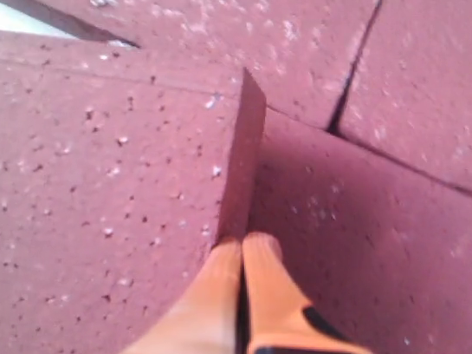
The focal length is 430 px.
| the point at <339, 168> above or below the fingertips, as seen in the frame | Above. |
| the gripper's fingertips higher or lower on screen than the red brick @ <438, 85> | Lower. |
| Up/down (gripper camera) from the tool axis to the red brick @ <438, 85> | Up. |
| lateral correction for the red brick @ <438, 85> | Right 3 in. |
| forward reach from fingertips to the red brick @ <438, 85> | 3 in. |
